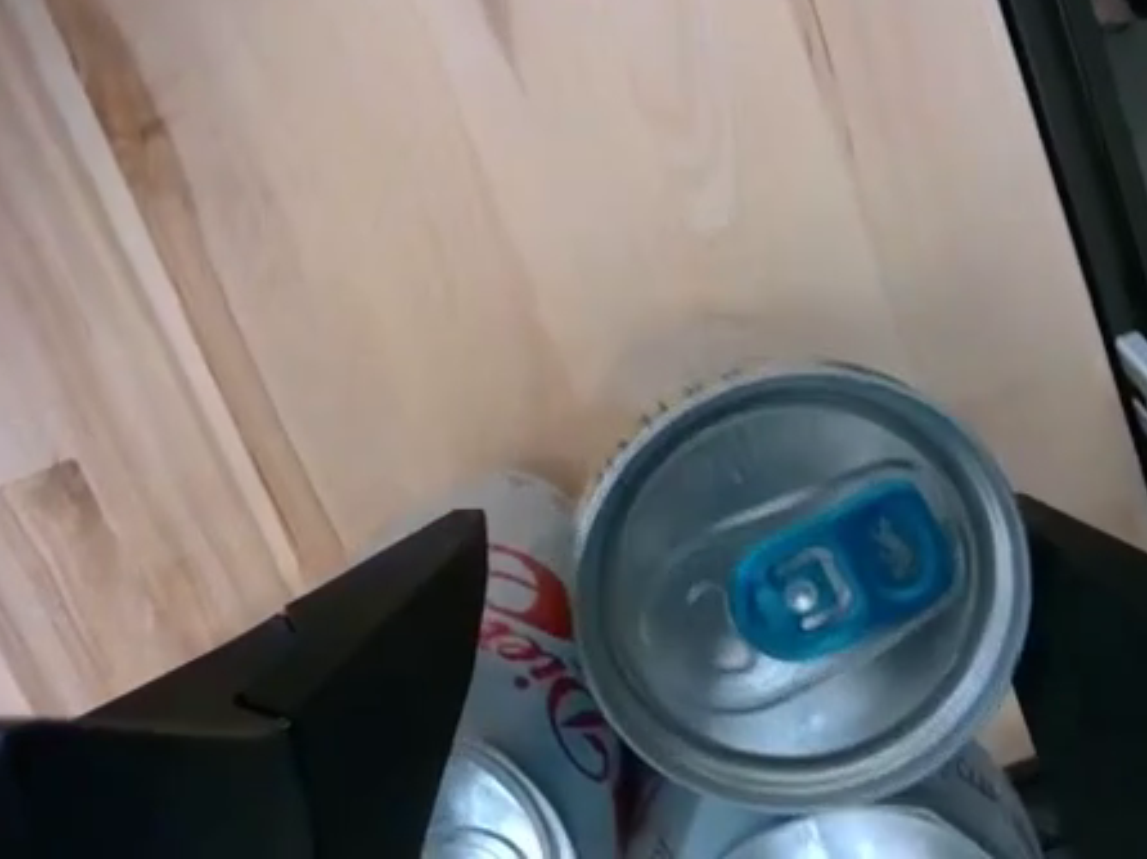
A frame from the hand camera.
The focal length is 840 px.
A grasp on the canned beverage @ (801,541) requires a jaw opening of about 0.050 meters.
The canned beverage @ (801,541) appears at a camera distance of 0.090 meters.
